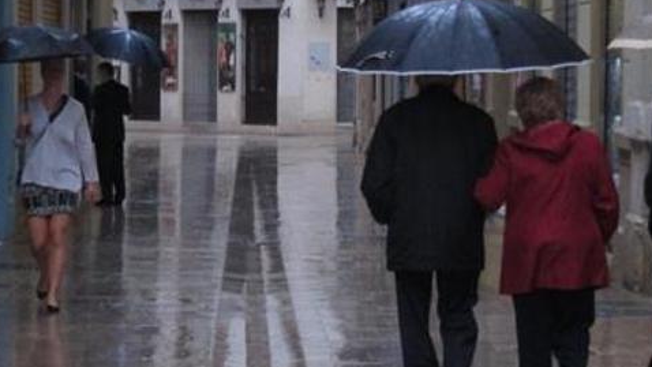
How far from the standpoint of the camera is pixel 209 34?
63668mm

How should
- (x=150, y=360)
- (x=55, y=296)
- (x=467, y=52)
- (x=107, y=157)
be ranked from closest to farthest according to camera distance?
1. (x=467, y=52)
2. (x=150, y=360)
3. (x=55, y=296)
4. (x=107, y=157)

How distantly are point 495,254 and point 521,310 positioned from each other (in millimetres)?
9883

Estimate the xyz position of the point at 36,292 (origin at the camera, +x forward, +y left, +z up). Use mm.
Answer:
(15993, 2233, -840)

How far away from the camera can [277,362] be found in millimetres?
12467

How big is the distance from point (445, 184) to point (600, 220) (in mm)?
751

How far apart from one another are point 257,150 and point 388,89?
4.52 meters

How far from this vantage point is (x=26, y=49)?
14546mm

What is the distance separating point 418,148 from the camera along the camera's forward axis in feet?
32.6

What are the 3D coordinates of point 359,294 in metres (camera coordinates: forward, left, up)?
(16.21, -0.26, -0.86)

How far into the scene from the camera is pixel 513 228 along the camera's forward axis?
9.86 m

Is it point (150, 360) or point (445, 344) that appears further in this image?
point (150, 360)

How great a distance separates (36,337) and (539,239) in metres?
4.67

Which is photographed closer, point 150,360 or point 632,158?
point 150,360

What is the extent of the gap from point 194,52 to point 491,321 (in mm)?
50148

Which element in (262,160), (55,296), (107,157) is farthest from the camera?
(262,160)

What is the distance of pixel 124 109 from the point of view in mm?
27269

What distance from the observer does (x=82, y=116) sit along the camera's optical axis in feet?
47.5

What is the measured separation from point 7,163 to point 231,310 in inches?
279

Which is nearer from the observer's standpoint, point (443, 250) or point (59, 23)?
point (443, 250)

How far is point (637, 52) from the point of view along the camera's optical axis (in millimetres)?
16217

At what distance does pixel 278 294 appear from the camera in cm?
1632

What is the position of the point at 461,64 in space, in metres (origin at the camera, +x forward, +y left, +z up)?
(9.63, -0.63, 0.55)
